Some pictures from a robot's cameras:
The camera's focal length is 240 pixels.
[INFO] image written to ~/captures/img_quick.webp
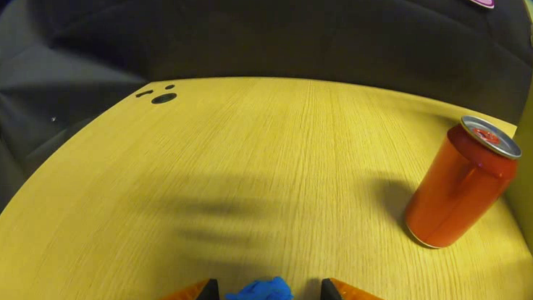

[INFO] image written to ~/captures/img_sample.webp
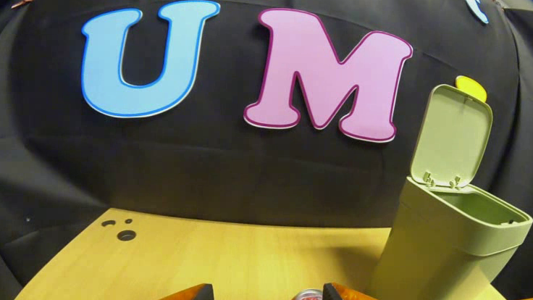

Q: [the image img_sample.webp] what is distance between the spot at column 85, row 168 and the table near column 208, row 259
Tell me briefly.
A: Somewhere around 43.4 centimetres.
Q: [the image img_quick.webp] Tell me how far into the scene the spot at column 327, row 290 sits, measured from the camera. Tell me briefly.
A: Approximately 11.0 centimetres.
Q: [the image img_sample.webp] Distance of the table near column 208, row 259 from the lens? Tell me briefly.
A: Depth: 44.9 centimetres.
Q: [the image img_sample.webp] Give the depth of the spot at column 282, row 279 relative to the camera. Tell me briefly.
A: It's about 40.7 centimetres away.
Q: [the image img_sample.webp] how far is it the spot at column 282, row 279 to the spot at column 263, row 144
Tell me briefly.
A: My estimate is 33.6 centimetres.
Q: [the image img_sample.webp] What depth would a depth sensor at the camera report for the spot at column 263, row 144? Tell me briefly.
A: Its depth is about 51.5 centimetres.
